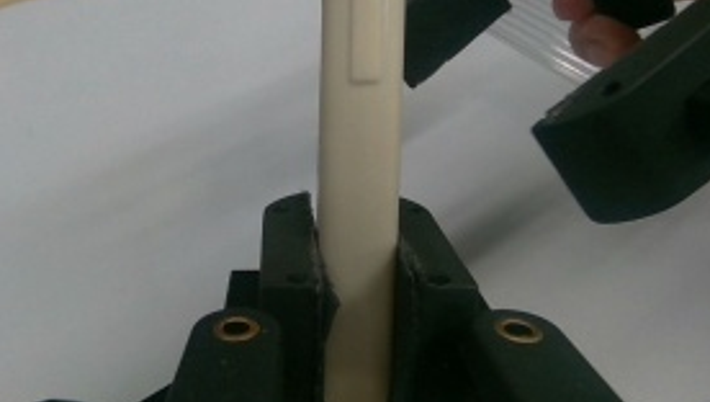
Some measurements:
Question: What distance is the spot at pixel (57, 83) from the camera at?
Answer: Maybe 27.9 centimetres.

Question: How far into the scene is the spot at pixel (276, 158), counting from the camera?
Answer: About 26.0 centimetres from the camera.

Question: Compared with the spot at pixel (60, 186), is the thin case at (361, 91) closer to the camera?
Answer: Yes.

